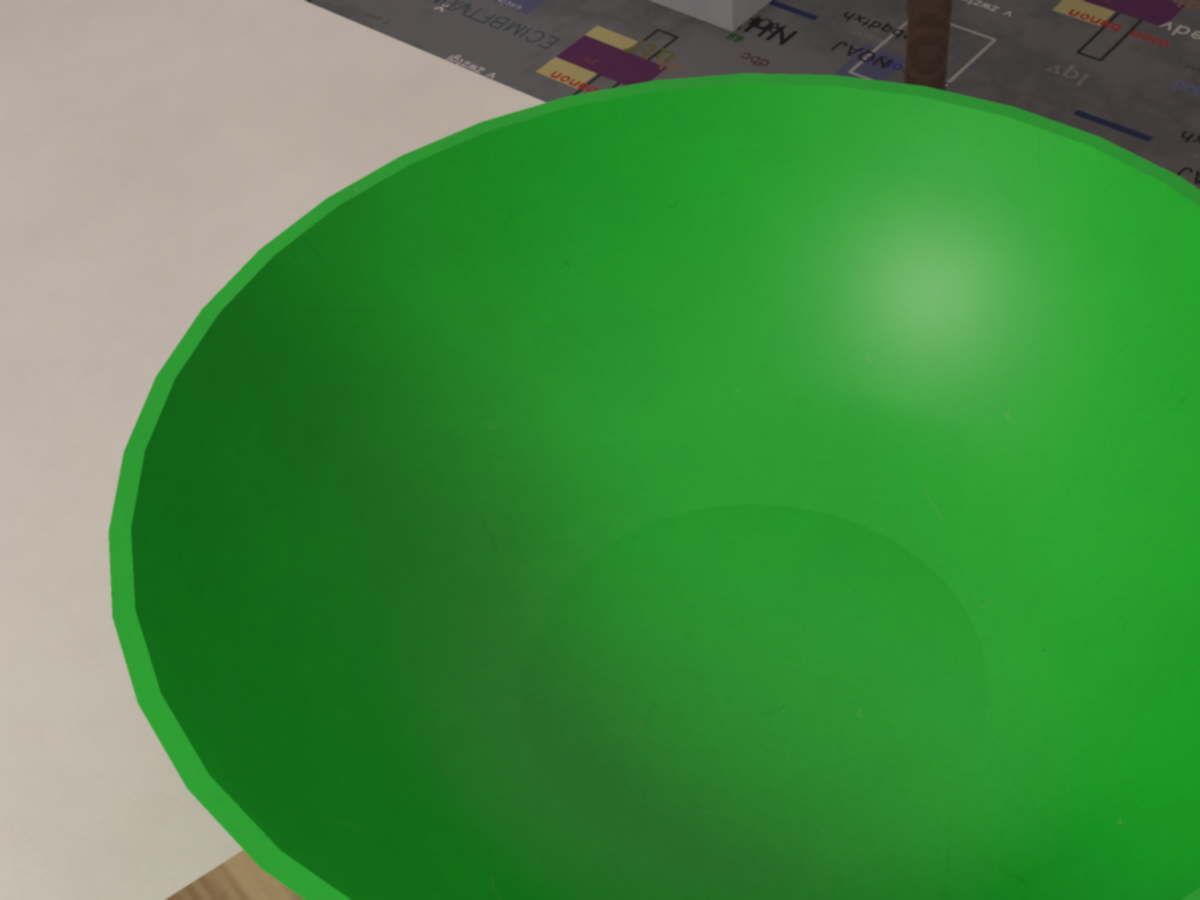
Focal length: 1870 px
> Estimate how far from the lens the spot at pixel (959, 768) is.
(A) 15.5 inches
(B) 7.6 inches
(C) 10.9 inches
C
> Camera distance of the spot at pixel (52, 239)?
(A) 30.8 inches
(B) 15.2 inches
(C) 10.7 inches
(D) 21.6 inches
B
> The spot at pixel (929, 77) — depth?
(A) 17.3 inches
(B) 29.1 inches
(C) 48.9 inches
C
> Estimate how far from the lens the spot at pixel (931, 651) is.
(A) 7.5 inches
(B) 11.5 inches
B
> Which of the spot at pixel (1024, 886) and the spot at pixel (716, 271) is at the front, depth-wise?
(A) the spot at pixel (1024, 886)
(B) the spot at pixel (716, 271)
A
> please estimate depth for the spot at pixel (725, 98)
(A) 25.1 inches
(B) 6.1 inches
(C) 3.0 inches
(D) 12.3 inches
D
